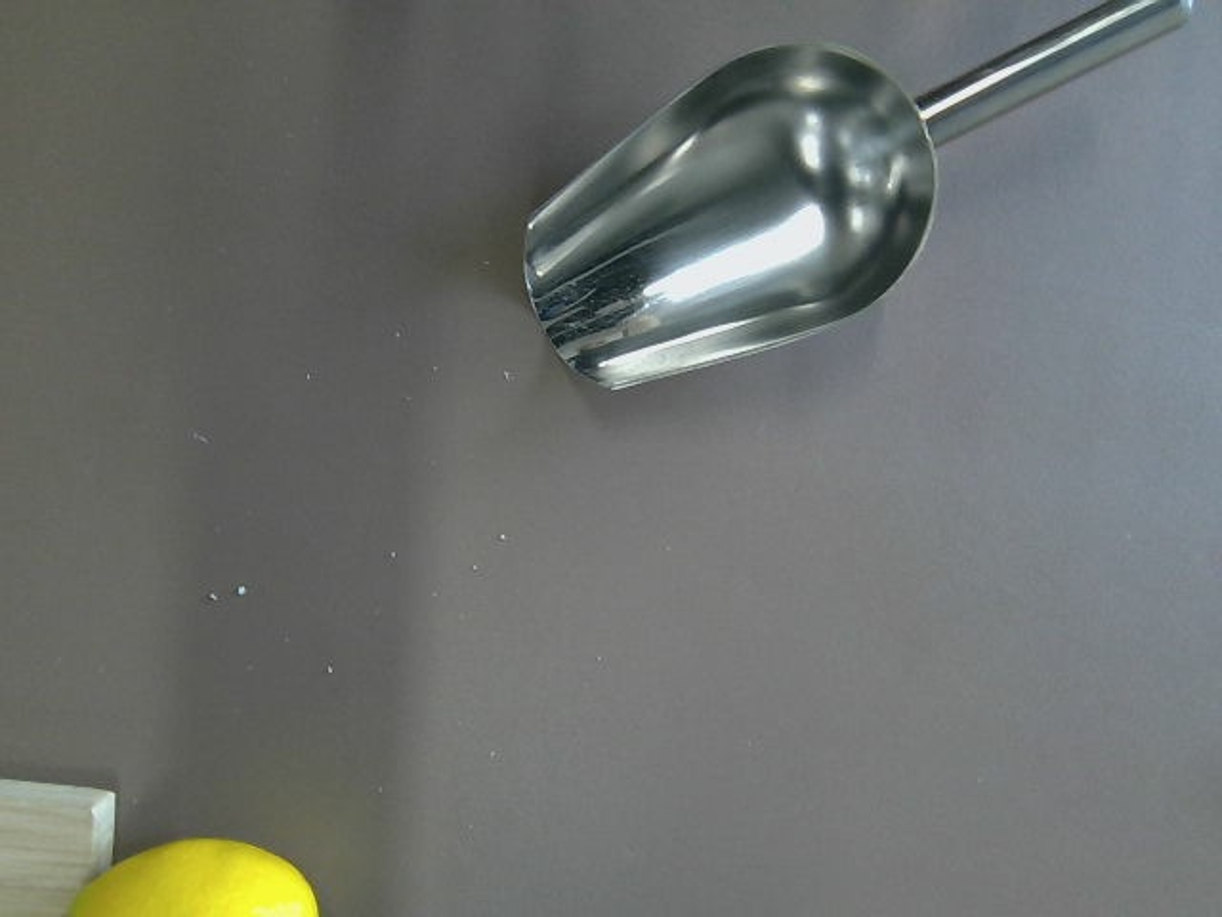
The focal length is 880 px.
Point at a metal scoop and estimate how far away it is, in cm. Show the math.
Position in the image: (737, 211)
Edge pixels: (779, 46), (923, 243)
Apparent size = sqrt((923 - 779)**2 + (243 - 46)**2) = 244 px
True size ~ 8.4 cm
Depth = focal length * true size / apparent size = 880 * 8.4 / 244 = 30.3 cm
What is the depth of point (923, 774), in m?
0.36
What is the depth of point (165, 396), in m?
0.34
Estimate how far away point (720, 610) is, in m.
0.35
